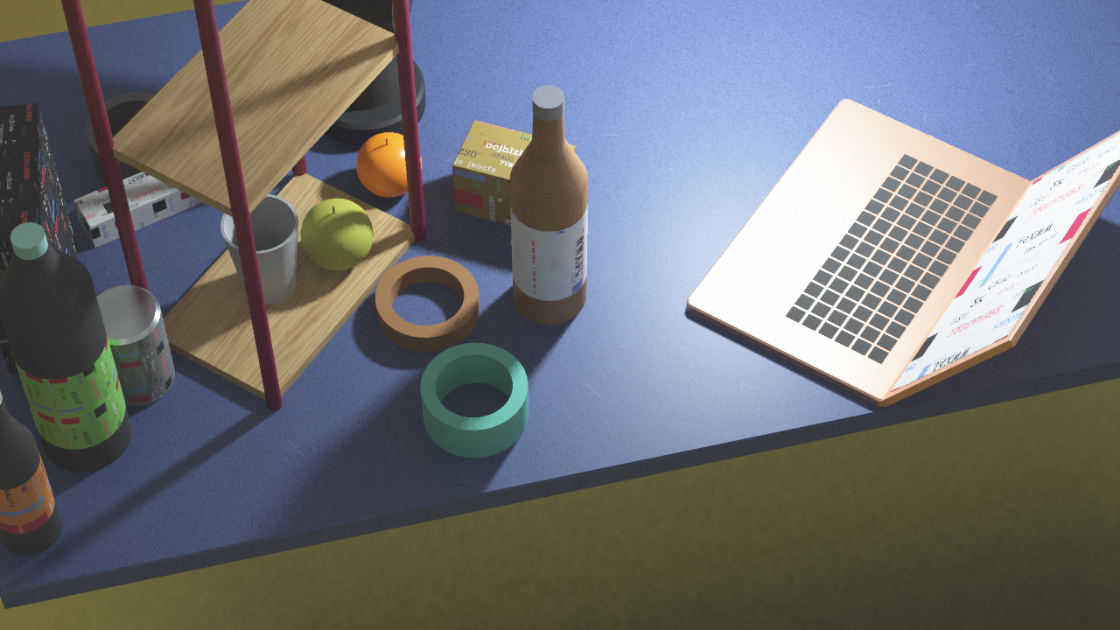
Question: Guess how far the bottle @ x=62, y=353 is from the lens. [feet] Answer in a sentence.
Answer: It's 6.7 feet away.

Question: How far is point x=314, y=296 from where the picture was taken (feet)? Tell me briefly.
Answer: Close to 7.6 feet.

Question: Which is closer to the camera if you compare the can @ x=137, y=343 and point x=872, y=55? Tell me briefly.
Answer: The can @ x=137, y=343, by the look of it.

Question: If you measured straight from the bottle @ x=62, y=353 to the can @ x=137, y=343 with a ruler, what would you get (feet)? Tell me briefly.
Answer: About 0.4 feet, straight-line.

